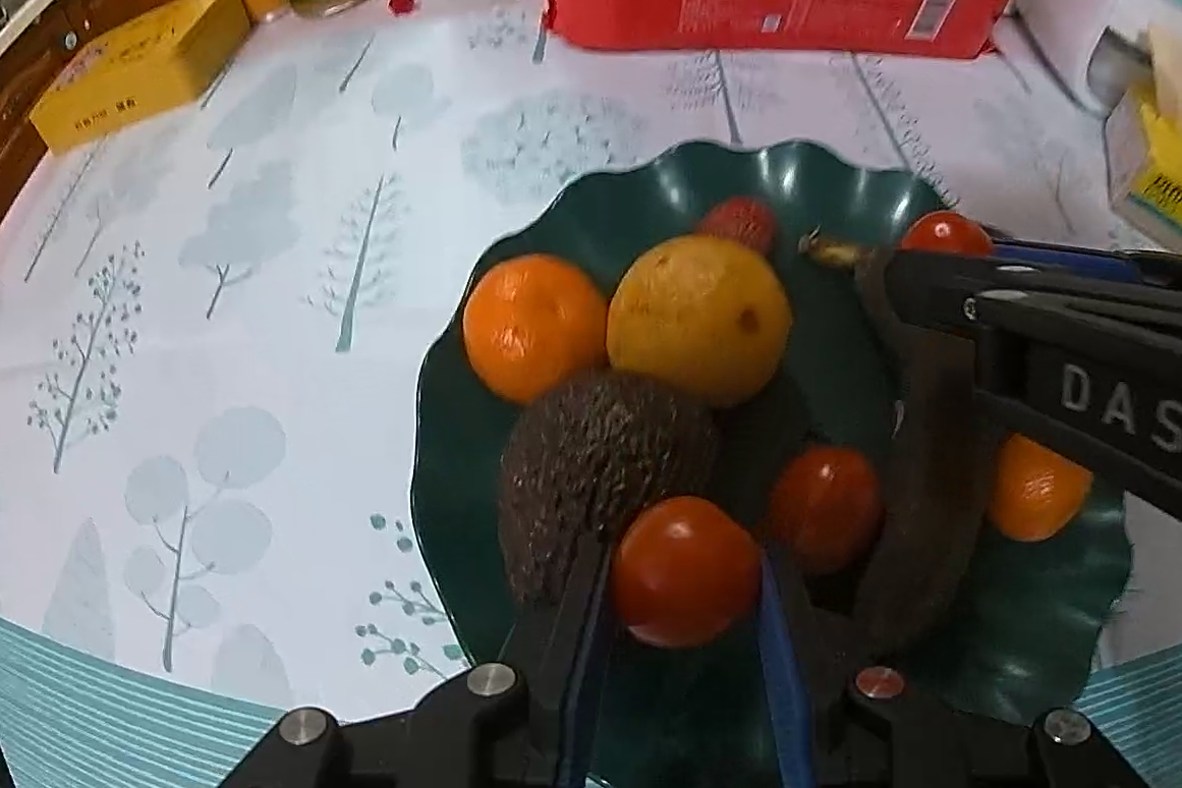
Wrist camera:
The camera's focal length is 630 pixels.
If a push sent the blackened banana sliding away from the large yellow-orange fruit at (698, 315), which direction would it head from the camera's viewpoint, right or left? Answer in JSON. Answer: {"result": "right"}
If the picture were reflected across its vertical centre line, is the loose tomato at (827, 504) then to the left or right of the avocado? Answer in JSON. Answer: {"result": "left"}
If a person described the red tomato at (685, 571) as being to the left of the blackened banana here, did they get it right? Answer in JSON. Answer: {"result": "yes"}
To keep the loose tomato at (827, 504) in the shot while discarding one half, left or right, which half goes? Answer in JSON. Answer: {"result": "left"}
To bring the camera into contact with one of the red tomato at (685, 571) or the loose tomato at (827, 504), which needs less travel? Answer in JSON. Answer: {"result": "the red tomato"}
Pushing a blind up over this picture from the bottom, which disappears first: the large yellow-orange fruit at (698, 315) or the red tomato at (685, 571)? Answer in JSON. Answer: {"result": "the red tomato"}
